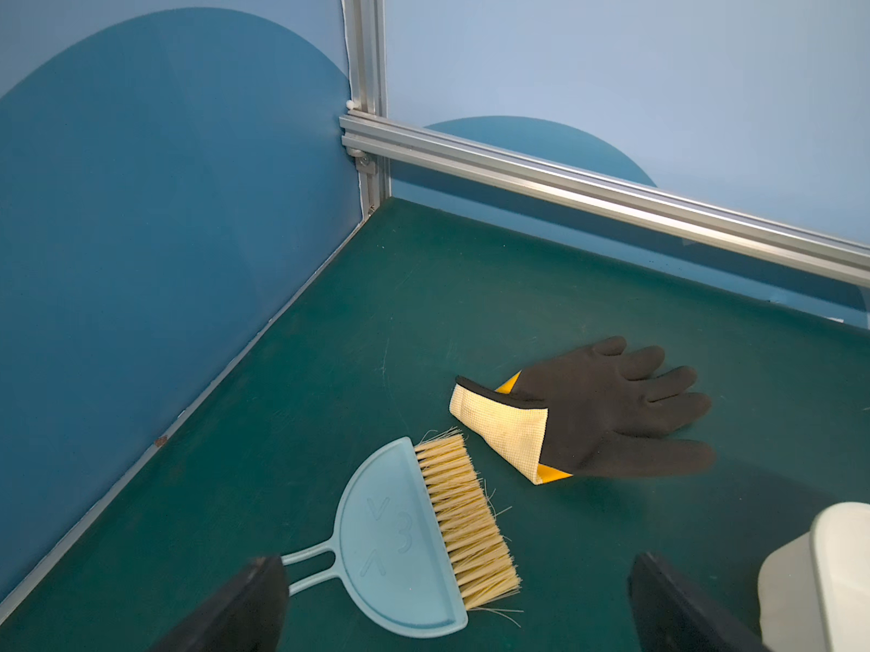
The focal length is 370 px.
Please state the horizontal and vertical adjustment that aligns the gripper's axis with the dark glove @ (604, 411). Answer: 112mm right, 81mm down
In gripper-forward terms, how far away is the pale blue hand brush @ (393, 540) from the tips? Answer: roughly 89mm
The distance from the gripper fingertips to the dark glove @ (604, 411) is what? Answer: roughly 218mm
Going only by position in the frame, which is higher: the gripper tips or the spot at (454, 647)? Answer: the gripper tips
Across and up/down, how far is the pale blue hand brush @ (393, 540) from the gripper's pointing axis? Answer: 40mm left, 115mm down
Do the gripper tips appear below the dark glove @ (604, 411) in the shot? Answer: yes
